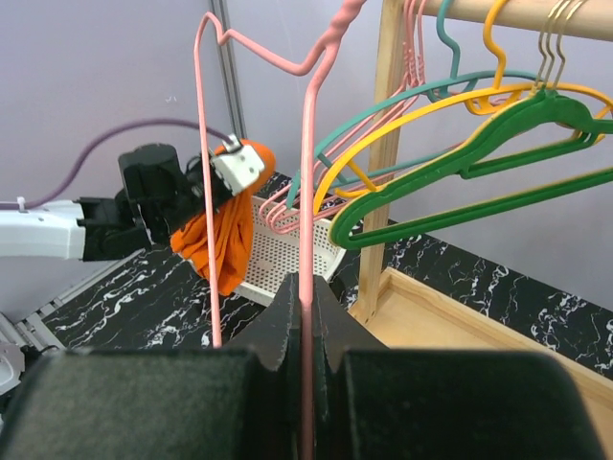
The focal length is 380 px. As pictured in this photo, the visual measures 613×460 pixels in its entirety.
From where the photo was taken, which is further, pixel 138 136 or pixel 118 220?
pixel 138 136

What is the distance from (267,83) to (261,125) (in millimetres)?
134

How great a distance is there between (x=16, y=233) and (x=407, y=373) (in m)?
0.492

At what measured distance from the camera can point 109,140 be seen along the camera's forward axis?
2.726ft

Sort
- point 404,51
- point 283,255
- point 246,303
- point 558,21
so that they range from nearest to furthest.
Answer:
1. point 558,21
2. point 404,51
3. point 246,303
4. point 283,255

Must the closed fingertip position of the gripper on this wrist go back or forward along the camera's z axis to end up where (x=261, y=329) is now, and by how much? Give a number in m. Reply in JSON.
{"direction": "back", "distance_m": 0.060}

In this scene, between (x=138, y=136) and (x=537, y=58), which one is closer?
(x=537, y=58)

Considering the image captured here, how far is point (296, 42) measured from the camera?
83.2 centimetres

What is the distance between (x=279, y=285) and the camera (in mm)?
814

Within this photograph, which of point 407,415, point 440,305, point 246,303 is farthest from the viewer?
point 246,303

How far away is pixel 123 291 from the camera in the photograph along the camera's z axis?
0.820 meters

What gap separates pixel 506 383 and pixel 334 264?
28.24 inches

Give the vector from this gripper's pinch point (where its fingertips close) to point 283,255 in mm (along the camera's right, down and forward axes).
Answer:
(-62, 30, 731)

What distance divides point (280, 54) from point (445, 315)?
68.8 centimetres

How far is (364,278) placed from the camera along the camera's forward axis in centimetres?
63.7

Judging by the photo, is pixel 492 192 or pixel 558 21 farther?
pixel 492 192

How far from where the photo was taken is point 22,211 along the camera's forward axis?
41.3 centimetres

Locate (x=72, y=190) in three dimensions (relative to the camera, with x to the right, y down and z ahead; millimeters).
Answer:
(-519, -96, 811)

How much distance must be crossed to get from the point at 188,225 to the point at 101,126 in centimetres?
38.3

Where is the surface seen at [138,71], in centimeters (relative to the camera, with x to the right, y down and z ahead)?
(-37.9, -35.9, 82.0)

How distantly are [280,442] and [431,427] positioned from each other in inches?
1.60

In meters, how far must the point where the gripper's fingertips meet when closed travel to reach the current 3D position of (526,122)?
0.291

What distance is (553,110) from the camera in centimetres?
33.6

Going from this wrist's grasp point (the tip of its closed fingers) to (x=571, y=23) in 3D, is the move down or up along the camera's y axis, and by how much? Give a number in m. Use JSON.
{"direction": "up", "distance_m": 0.182}

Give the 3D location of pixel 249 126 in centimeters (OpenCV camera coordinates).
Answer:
(-17.9, -31.8, 110.3)

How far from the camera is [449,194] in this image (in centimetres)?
81.8

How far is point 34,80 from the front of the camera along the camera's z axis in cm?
67.8
